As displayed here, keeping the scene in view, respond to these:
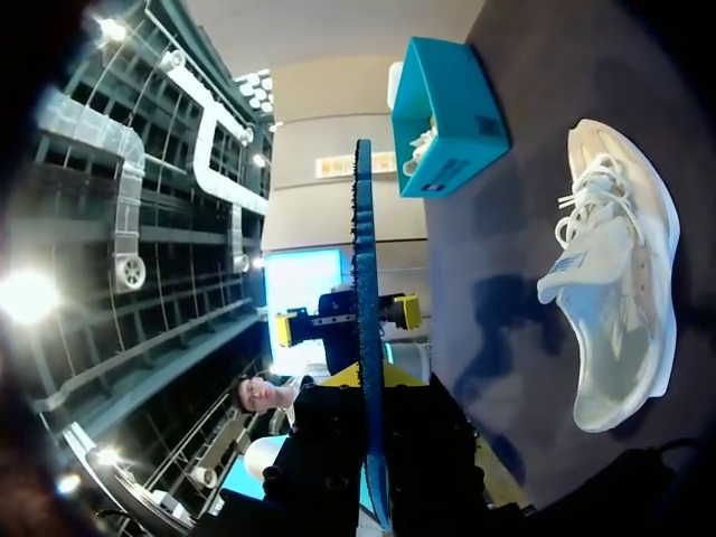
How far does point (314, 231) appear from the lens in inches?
77.93

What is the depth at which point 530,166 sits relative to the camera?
11.05 inches

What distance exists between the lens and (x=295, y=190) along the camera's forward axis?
207.8cm

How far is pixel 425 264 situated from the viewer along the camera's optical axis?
6.577ft

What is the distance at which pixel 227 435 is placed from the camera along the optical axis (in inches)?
174.00

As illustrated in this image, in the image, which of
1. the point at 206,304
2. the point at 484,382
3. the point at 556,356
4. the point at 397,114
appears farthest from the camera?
the point at 206,304

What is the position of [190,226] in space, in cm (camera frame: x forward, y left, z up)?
(432.5, 439.9, 117.3)

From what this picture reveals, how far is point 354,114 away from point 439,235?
215.7 centimetres

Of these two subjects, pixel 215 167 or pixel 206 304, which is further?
pixel 206 304

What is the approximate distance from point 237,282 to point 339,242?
5506mm

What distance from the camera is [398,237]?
6.576 feet

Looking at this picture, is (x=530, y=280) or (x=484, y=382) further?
(x=484, y=382)

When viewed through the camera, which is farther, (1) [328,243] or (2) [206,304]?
(2) [206,304]

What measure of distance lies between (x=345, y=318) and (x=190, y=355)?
597.6cm

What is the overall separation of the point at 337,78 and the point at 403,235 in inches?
66.14

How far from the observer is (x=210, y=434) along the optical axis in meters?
3.99

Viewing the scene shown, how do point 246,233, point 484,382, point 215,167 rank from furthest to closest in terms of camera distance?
point 246,233 → point 215,167 → point 484,382

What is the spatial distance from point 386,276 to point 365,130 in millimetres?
1540

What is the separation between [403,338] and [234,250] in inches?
206.38

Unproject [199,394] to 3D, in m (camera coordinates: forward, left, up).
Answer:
(4.069, 4.288, -2.934)

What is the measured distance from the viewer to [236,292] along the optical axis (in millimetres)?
6078

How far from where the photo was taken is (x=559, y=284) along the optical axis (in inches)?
4.10

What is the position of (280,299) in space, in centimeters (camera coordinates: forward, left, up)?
(179.2, 75.4, -19.3)
